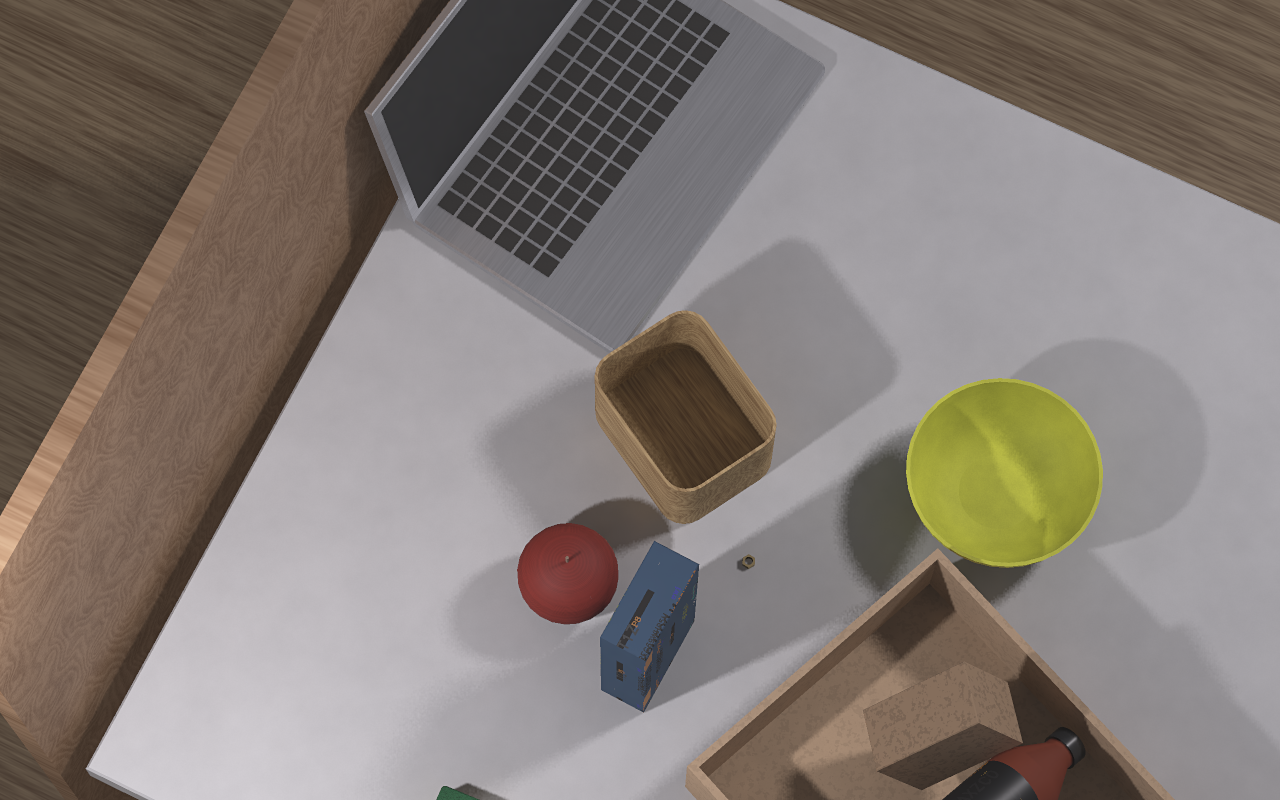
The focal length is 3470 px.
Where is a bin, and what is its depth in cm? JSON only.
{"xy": [684, 416], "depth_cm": 279.7}
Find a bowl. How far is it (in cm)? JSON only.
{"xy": [1004, 472], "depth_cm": 278.3}
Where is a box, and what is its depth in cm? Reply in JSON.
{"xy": [942, 726], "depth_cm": 260.4}
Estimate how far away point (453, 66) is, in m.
2.748
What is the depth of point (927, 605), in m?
2.749
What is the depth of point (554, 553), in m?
2.689
